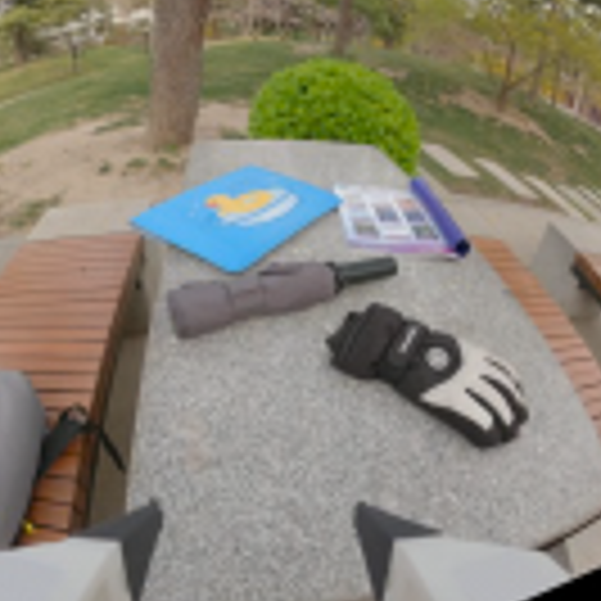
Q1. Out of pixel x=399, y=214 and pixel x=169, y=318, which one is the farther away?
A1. Pixel x=399, y=214.

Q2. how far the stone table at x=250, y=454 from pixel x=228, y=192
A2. 0.531 metres.

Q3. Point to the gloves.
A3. x=427, y=368

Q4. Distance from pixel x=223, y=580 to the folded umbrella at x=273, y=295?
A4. 0.332 metres.

